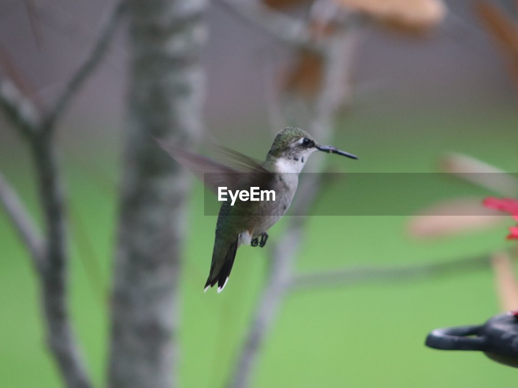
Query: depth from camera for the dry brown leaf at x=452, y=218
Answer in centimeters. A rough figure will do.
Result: 79
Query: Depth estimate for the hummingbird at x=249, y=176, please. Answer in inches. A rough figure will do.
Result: 17
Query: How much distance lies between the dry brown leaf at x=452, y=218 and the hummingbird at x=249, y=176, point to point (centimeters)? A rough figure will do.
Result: 39
